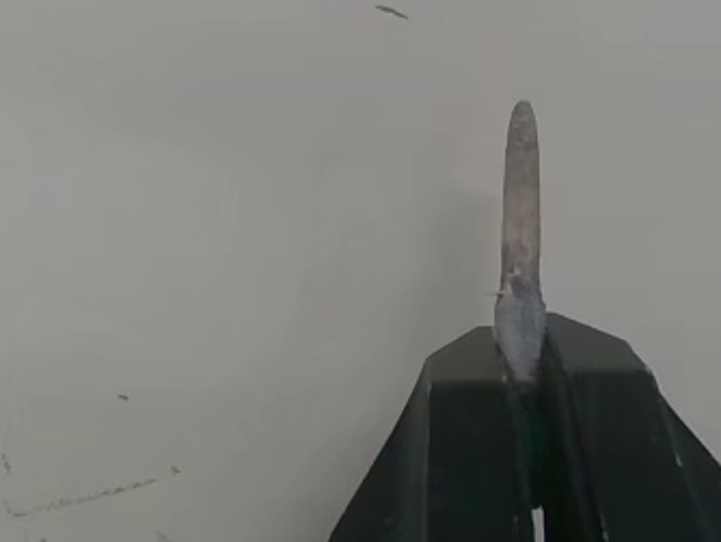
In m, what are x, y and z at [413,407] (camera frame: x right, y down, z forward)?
(0.005, 0.012, 0.078)

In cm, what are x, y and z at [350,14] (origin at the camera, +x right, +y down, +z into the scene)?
(-0.2, -4.8, 16.0)

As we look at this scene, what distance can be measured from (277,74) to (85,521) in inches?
3.15

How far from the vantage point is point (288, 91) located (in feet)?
0.487

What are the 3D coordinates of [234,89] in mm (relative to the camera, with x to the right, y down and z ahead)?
(-21, -31, 148)

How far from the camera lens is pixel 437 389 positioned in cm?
7.7

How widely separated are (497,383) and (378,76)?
0.087m

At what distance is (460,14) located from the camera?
16.3cm

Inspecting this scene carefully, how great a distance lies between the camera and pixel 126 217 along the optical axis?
0.133 meters

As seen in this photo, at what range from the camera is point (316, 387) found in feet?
0.395

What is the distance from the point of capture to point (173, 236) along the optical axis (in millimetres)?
132

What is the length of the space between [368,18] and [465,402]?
0.104m

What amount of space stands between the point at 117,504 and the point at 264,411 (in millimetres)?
22

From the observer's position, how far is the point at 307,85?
0.150m

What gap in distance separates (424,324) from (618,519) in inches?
2.61

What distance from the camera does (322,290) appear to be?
0.129 metres

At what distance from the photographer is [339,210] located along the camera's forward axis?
0.136m

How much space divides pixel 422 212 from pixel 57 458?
6.4 centimetres
